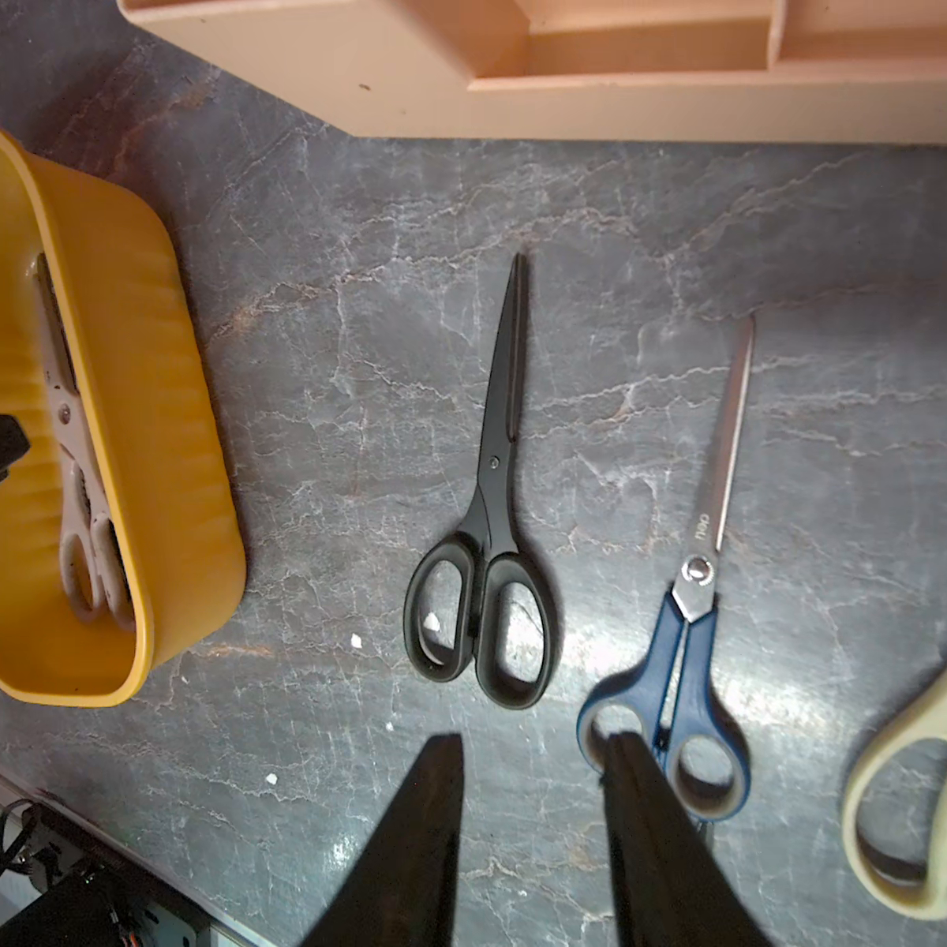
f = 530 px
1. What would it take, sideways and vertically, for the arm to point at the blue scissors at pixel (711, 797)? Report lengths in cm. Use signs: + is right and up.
+7.1, -11.2
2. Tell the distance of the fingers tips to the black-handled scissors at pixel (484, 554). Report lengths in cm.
13.4
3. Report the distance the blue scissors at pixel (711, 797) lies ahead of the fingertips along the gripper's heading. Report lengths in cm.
7.0
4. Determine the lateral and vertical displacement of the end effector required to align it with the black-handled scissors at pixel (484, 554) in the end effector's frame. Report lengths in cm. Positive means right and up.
-1.9, -4.5
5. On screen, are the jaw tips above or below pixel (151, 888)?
above
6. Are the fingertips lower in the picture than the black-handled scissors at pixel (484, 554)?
yes
